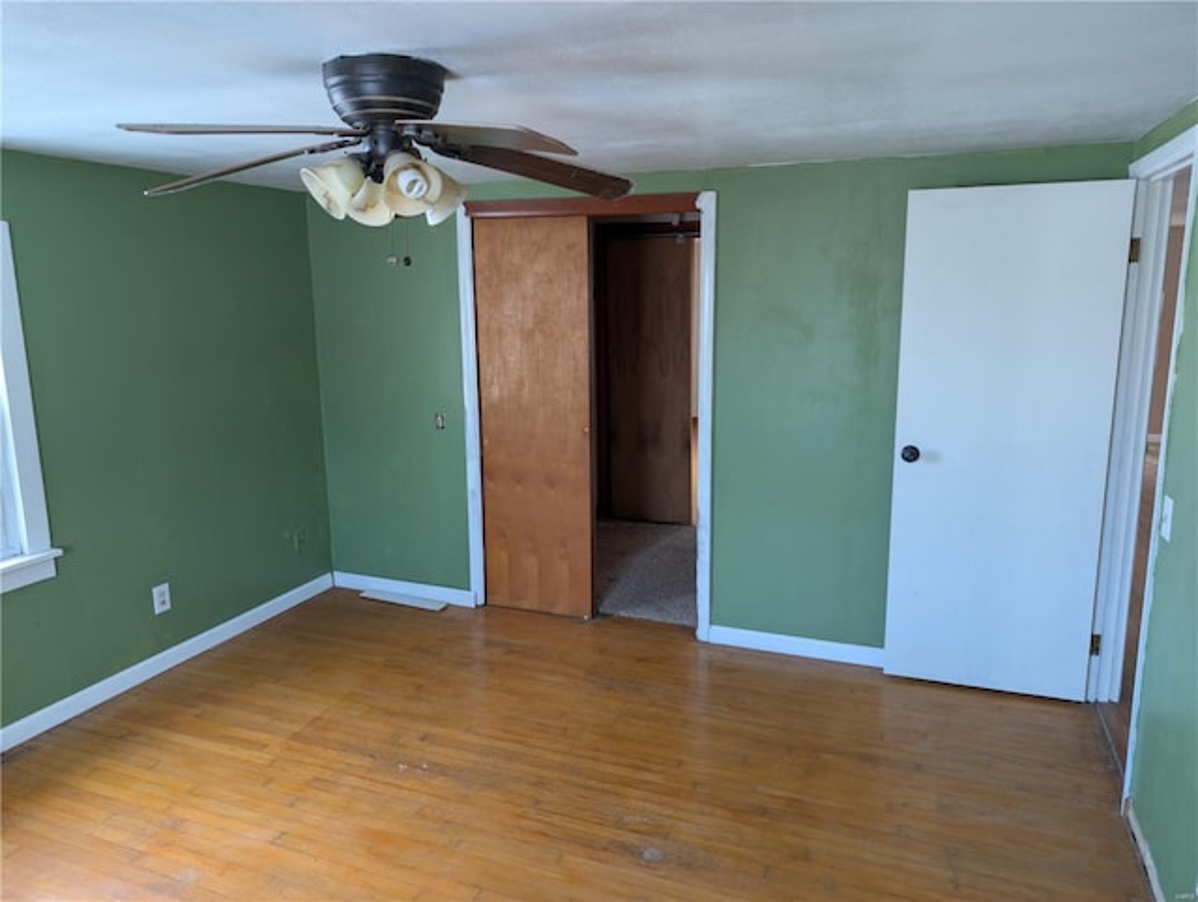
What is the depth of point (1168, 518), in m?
2.22
